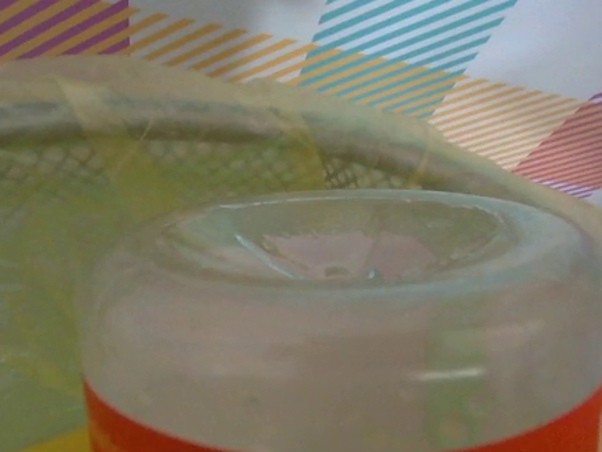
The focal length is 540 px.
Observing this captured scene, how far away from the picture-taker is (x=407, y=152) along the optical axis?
109mm

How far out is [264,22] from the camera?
262mm

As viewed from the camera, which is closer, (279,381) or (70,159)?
(279,381)

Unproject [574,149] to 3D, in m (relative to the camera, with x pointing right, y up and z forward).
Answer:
(0.191, 0.053, 0.360)

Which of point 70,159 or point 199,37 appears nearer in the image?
point 70,159

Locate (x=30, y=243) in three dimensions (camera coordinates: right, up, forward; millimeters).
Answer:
(-53, -4, 110)

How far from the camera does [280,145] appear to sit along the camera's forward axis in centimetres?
10.6

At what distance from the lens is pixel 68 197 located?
0.337 feet

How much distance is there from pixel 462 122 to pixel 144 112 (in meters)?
0.273

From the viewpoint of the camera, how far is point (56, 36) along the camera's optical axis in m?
0.271

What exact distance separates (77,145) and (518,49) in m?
0.252

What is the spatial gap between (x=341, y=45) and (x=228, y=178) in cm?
18.8

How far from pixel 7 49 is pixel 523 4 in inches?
10.05

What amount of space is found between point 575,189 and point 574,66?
0.152 m

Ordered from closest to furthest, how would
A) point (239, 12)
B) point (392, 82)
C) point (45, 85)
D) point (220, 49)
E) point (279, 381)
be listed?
point (279, 381) → point (45, 85) → point (239, 12) → point (220, 49) → point (392, 82)

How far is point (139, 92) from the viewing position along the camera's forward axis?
0.096 m

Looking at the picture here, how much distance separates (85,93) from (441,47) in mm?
224

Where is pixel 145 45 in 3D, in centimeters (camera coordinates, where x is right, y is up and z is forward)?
(-7.8, 9.0, 27.6)

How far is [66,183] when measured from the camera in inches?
3.92

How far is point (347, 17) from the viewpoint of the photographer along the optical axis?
0.850 ft

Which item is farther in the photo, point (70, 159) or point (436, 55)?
point (436, 55)

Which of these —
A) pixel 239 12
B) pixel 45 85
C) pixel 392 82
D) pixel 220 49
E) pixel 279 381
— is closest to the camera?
pixel 279 381

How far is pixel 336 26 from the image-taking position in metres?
0.264
